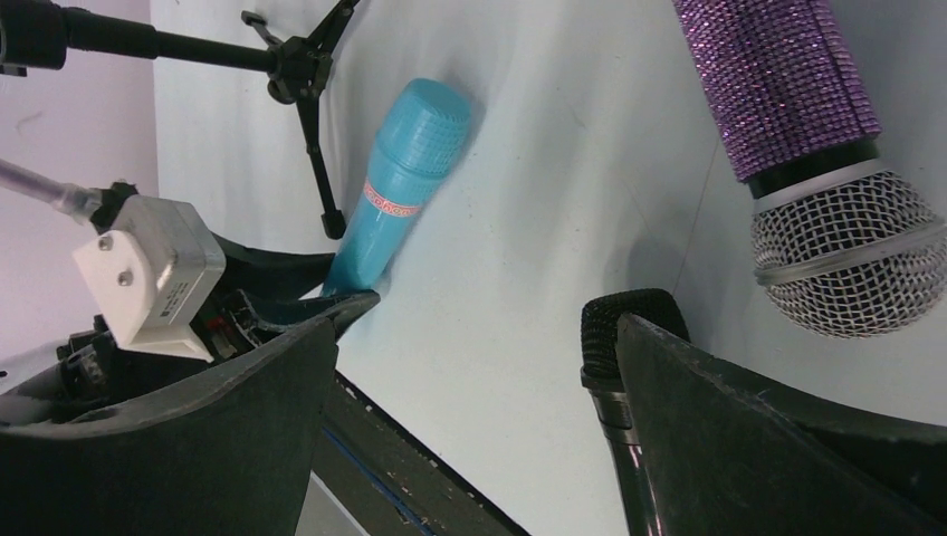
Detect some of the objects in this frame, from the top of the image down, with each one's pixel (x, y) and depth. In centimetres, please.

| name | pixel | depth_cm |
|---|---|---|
| black tripod | [39, 34] | 19.3 |
| purple glitter microphone | [844, 246] | 13.6 |
| black microphone | [600, 374] | 19.6 |

